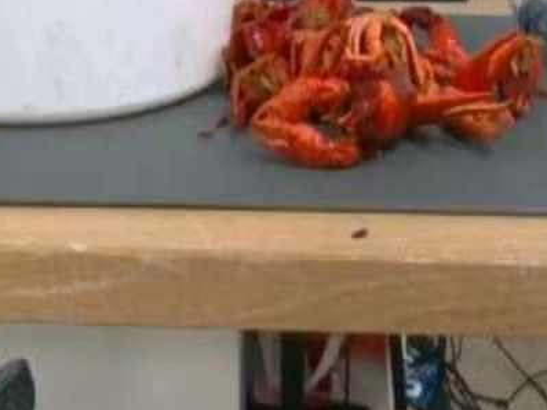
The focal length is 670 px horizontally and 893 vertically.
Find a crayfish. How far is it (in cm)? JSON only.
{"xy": [328, 77], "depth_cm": 26.8}
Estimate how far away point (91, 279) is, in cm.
22.7
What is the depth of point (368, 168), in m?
0.274
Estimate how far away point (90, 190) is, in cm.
25.9
